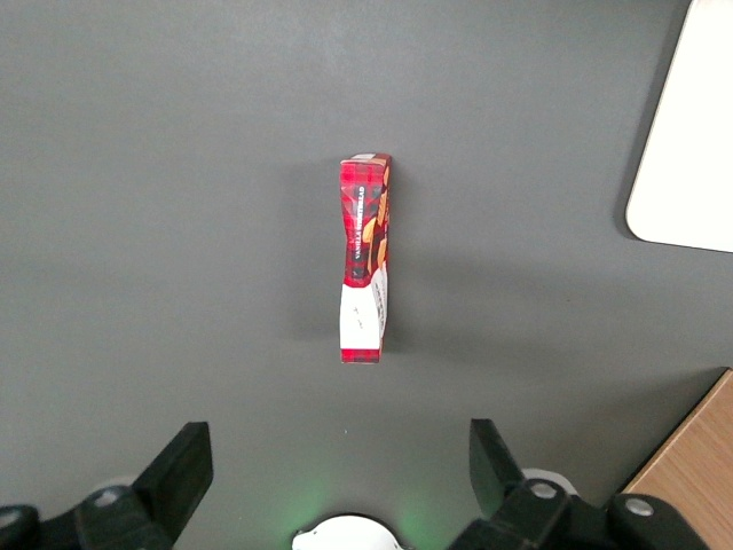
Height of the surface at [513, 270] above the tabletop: 0.000 meters
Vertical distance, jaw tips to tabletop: 0.389 meters
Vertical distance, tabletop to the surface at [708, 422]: 0.039 meters
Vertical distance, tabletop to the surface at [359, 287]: 0.113 meters
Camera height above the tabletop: 0.528 meters
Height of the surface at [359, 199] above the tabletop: 0.116 meters
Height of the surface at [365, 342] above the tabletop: 0.107 meters
